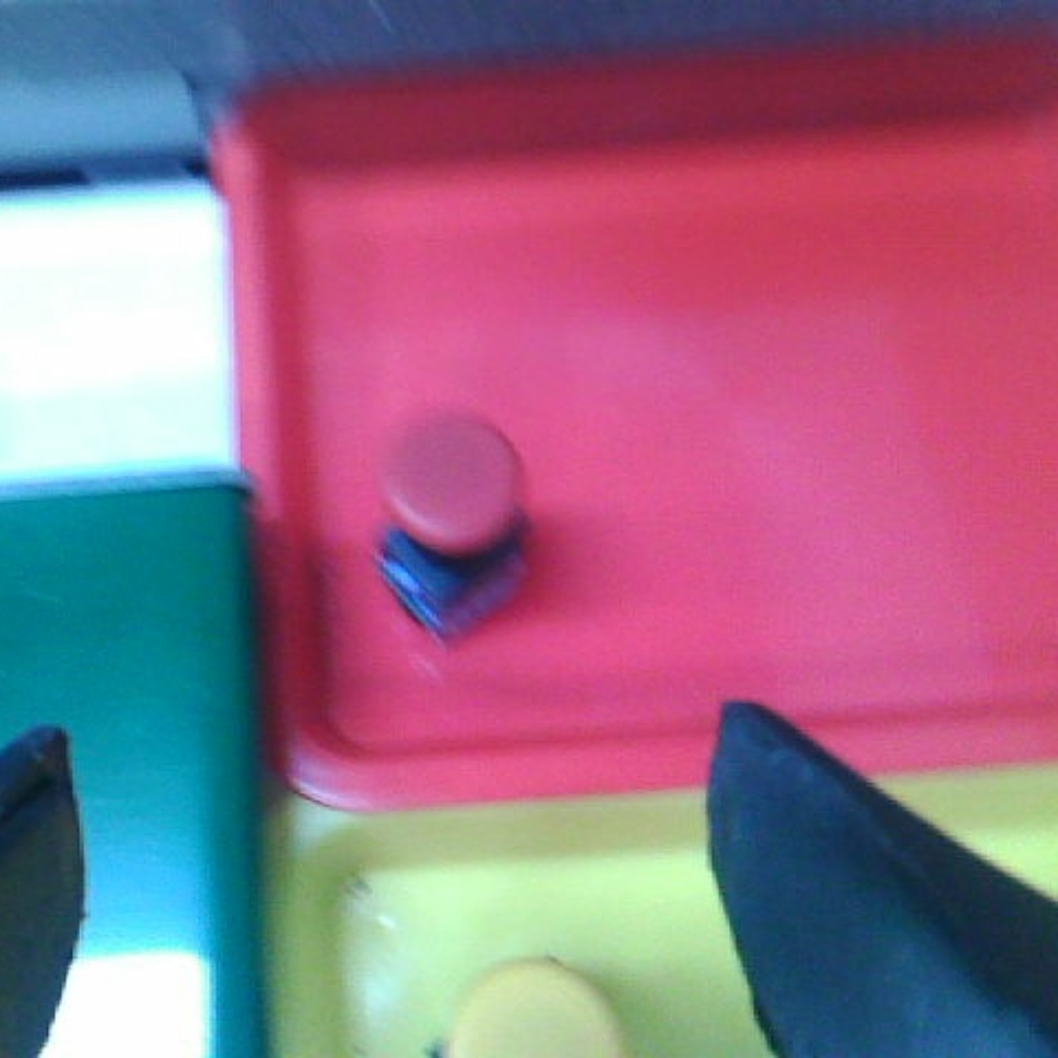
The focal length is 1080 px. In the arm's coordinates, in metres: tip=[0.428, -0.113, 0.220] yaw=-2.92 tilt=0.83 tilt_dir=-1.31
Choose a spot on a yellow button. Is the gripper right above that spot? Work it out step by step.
Yellow button: pixel (530, 1008)
Where the gripper would land: (447, 962)
Gap right in the image: about 0.018 m
Gap up in the image: about -0.014 m
Image right, in the arm's axes = (cos(yaw), sin(yaw)) = (cos(-2.92), sin(-2.92)) = (-0.976, -0.220)
Image up, in the arm's axes = (-sin(yaw), cos(yaw)) = (0.220, -0.976)
Move = gap right * image right + gap up * image up = 0.018 * (-0.976, -0.220) + (-0.014) * (0.220, -0.976) = (-0.021, 0.010) m
Goal = tip + move = (0.428, -0.113) + (-0.021, 0.010) = (0.407, -0.103) m
Length of the move = sqrt((-0.021)^2 + 0.010^2) = 0.023 m
Lined up (within 0.02 m)? 0.023 >= 0.02, so no
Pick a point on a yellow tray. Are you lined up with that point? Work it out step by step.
Yellow tray: pixel (393, 904)
Where the gripper would land: (447, 962)
Gap right in the image: about -0.014 m
Gap up in the image: about 0.015 m
Image right, in the arm's axes = (cos(yaw), sin(yaw)) = (cos(-2.92), sin(-2.92)) = (-0.976, -0.220)
Image up, in the arm's axes = (-sin(yaw), cos(yaw)) = (0.220, -0.976)
Move = gap right * image right + gap up * image up = -0.014 * (-0.976, -0.220) + 0.015 * (0.220, -0.976) = (0.017, -0.012) m
Goal = tip + move = (0.428, -0.113) + (0.017, -0.012) = (0.445, -0.125) m
Length of the move = sqrt(0.017^2 + (-0.012)^2) = 0.021 m
Lined up (within 0.02 m)? 0.021 >= 0.02, so no
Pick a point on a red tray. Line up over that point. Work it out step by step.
Red tray: pixel (765, 303)
Where the gripper would land: (447, 962)
Gap right in the image: about 0.122 m
Gap up in the image: about 0.214 m
Image right, in the arm's axes = (cos(yaw), sin(yaw)) = (cos(-2.92), sin(-2.92)) = (-0.976, -0.220)
Image up, in the arm's axes = (-sin(yaw), cos(yaw)) = (0.220, -0.976)
Move = gap right * image right + gap up * image up = 0.122 * (-0.976, -0.220) + 0.214 * (0.220, -0.976) = (-0.072, -0.236) m
Goal = tip + move = (0.428, -0.113) + (-0.072, -0.236) = (0.356, -0.349) m
Length of the move = sqrt((-0.072)^2 + (-0.236)^2) = 0.247 m
Already lined up (within 0.02 m)? 0.247 >= 0.02, so no
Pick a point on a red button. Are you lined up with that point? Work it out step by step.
Red button: pixel (450, 483)
Where the gripper would land: (447, 962)
Gap right in the image: about 0.006 m
Gap up in the image: about 0.106 m
Image right, in the arm's axes = (cos(yaw), sin(yaw)) = (cos(-2.92), sin(-2.92)) = (-0.976, -0.220)
Image up, in the arm's axes = (-sin(yaw), cos(yaw)) = (0.220, -0.976)
Move = gap right * image right + gap up * image up = 0.006 * (-0.976, -0.220) + 0.106 * (0.220, -0.976) = (0.017, -0.105) m
Goal = tip + move = (0.428, -0.113) + (0.017, -0.105) = (0.445, -0.218) m
Length of the move = sqrt(0.017^2 + (-0.105)^2) = 0.106 m
Lined up (within 0.02 m)? 0.106 >= 0.02, so no
